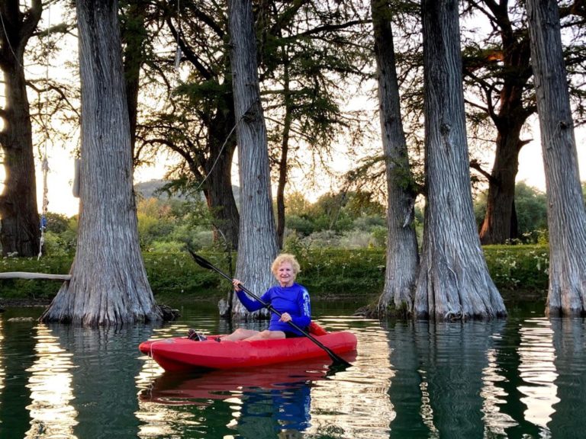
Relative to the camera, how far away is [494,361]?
27.1ft

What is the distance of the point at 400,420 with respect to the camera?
5.46 metres

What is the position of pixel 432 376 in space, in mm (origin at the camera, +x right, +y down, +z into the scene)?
(1331, 1498, 7398)

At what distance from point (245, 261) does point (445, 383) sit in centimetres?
742

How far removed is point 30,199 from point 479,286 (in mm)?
13529

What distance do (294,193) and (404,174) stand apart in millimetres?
10245

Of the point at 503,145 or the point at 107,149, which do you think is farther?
the point at 503,145

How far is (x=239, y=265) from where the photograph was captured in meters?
14.1

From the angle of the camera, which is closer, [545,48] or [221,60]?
[545,48]

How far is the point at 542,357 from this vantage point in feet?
27.9

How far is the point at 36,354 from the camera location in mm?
9055

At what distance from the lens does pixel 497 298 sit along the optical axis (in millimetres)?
12922

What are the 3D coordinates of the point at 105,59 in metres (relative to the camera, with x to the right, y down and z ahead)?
(-3.21, -2.75, 13.27)

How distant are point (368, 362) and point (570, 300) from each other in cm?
579

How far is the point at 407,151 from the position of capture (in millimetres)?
14211

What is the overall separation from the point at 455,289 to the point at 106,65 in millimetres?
7012

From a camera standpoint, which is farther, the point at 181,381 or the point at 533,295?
the point at 533,295

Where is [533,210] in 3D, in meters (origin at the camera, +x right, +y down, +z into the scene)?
(12.24, -0.45, 39.38)

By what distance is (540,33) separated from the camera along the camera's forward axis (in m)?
13.8

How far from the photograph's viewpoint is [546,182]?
45.1 feet

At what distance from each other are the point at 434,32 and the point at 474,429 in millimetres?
9933

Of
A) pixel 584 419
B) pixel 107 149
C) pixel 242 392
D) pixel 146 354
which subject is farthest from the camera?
pixel 107 149

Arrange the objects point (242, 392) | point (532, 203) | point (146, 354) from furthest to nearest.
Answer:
point (532, 203)
point (146, 354)
point (242, 392)
